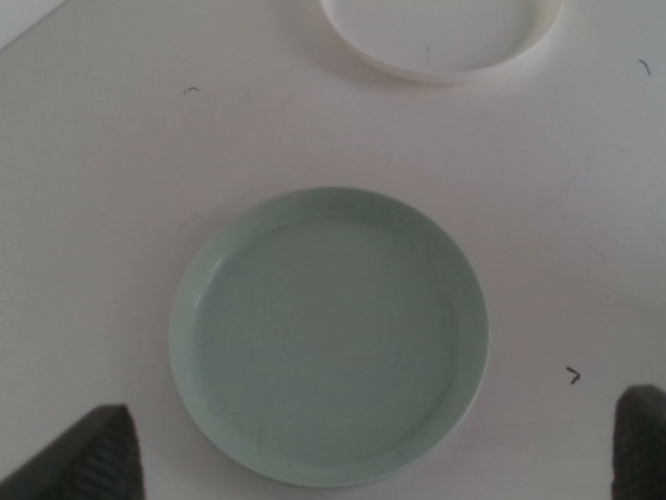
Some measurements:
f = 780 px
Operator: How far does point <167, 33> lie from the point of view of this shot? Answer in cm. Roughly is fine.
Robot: 63cm
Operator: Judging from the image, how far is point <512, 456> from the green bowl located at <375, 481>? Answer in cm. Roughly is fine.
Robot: 8cm
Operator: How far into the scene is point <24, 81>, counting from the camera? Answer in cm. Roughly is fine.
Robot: 61cm
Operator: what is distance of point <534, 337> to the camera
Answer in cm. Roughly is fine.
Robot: 48cm
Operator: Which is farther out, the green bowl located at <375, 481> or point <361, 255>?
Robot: point <361, 255>
